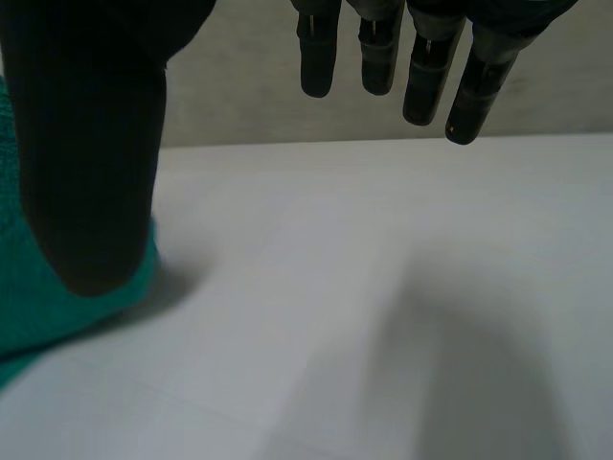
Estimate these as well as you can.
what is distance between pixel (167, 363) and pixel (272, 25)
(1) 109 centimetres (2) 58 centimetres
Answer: (2)
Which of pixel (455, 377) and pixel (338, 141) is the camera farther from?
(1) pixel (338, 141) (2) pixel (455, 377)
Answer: (1)
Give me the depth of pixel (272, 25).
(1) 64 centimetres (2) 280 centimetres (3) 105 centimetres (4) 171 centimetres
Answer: (1)
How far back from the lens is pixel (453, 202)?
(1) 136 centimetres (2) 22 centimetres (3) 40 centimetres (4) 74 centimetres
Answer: (3)
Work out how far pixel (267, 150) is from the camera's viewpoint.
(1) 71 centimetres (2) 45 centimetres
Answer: (1)
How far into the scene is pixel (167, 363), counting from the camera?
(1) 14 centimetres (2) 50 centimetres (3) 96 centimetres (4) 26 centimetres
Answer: (4)
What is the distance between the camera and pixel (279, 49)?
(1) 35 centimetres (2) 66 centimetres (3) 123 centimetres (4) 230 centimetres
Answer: (2)
